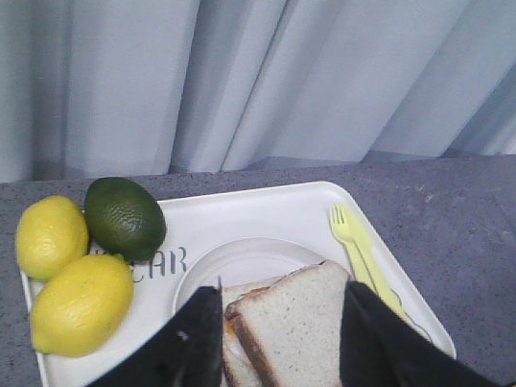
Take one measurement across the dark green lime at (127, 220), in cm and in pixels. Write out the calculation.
True span ≈ 7.7 cm
Opposite edges: (85, 199), (164, 239)
Apparent span = √((164 − 85)² + (239 − 199)²) = 89 px
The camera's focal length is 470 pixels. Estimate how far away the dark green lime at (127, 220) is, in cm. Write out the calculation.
Distance = focal length × true span ÷ apparent span = 470 × 7.7 ÷ 89 = 40.7 cm
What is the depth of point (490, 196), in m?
0.74
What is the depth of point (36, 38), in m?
0.38
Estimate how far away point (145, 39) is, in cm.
40.4
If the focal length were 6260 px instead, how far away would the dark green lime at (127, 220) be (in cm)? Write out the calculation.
Distance = focal length × true span ÷ apparent span = 6260 × 7.7 ÷ 89 = 541.6 cm
